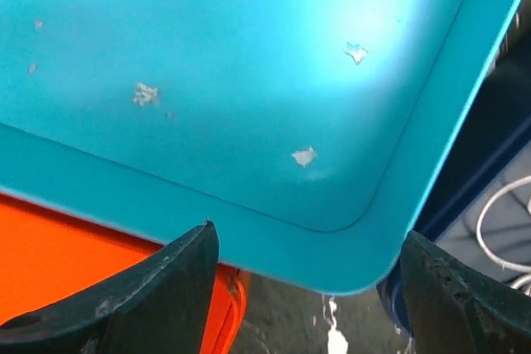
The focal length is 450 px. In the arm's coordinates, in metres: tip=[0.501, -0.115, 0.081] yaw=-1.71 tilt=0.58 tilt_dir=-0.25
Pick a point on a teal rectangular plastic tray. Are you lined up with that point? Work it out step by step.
Teal rectangular plastic tray: at (168, 74)
Going straight down, the gripper lands at: (298, 177)
Offset right in the image ≈ -0.054 m
Offset up in the image ≈ 0.046 m
Image right, in the arm's axes = (cos(yaw), sin(yaw)) = (cos(-1.71), sin(-1.71)) = (-0.139, -0.990)
Image up, in the arm's axes = (-sin(yaw), cos(yaw)) = (0.990, -0.139)
Move = offset right * image right + offset up * image up = -0.054 * (-0.139, -0.990) + 0.046 * (0.990, -0.139) = (0.053, 0.047) m
Goal = tip + move = (0.501, -0.115) + (0.053, 0.047) = (0.554, -0.068) m
Distance to move = sqrt(0.053^2 + 0.047^2) = 0.071 m
Lined up (within 0.02 m)? 0.071 >= 0.02, so no
